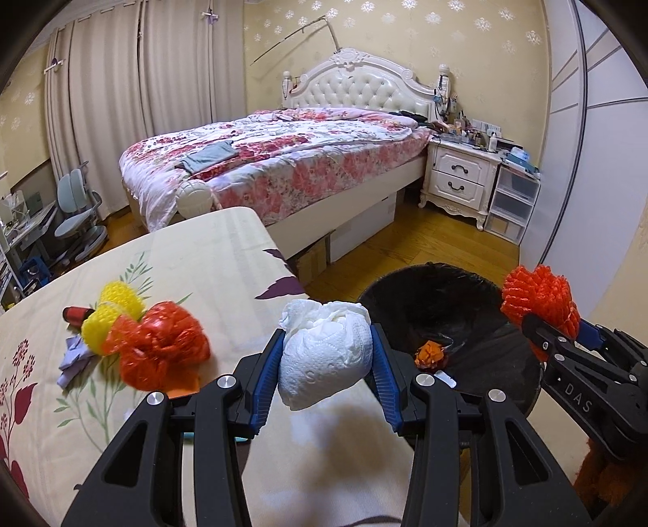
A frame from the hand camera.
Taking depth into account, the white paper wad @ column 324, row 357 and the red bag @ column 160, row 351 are 0.113 m apart.
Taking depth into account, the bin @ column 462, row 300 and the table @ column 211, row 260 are 0.374 m apart.
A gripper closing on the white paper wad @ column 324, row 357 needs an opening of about 0.037 m.
